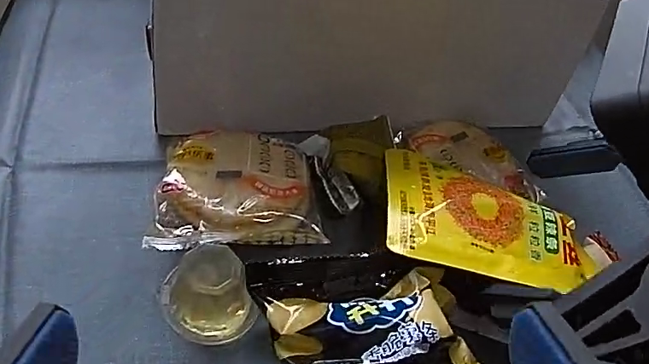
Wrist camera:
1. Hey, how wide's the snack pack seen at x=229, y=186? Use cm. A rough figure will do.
8 cm.
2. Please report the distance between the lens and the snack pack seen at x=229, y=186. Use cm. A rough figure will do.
26 cm.
